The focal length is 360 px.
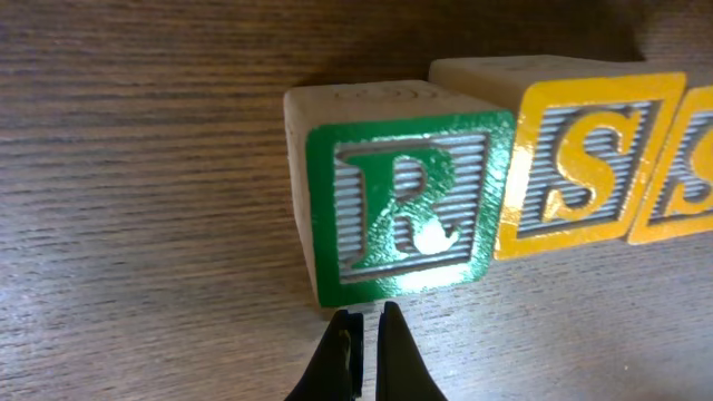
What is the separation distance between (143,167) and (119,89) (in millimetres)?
15

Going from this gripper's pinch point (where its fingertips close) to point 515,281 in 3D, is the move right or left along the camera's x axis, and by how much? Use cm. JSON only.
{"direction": "right", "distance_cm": 5.0}

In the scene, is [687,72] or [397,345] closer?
[397,345]

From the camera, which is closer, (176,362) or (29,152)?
(29,152)

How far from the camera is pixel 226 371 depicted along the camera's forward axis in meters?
0.098

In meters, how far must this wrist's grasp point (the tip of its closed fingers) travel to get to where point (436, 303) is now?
0.027

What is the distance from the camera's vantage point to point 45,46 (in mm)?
58

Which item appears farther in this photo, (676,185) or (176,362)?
(176,362)

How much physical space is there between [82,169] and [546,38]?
10.0cm

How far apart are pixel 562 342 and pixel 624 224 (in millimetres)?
87

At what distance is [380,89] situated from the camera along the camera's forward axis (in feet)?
0.219

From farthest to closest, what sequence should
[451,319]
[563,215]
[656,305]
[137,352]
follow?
[656,305] → [451,319] → [137,352] → [563,215]

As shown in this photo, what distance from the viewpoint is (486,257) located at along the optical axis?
0.201ft

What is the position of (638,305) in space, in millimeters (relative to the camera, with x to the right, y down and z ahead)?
(108, 40, 138)

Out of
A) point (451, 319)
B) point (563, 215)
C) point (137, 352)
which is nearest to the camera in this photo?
point (563, 215)

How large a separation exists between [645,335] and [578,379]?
0.033 m

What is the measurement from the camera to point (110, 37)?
60 millimetres

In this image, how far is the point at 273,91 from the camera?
71 mm

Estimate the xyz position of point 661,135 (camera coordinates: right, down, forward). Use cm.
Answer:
(5.1, -1.1, 6.0)

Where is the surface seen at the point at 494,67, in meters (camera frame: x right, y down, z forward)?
(0.025, -0.024, 0.065)

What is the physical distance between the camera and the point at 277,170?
0.255 ft

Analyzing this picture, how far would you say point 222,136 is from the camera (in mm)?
72

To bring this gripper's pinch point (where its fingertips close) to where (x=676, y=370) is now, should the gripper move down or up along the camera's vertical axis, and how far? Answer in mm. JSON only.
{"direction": "down", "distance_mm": 46}

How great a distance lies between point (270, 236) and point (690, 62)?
0.383ft

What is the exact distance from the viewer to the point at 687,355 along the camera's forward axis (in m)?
0.165

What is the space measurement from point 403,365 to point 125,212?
63mm

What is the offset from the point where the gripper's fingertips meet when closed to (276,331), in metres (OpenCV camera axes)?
(-0.021, 0.001, 0.001)
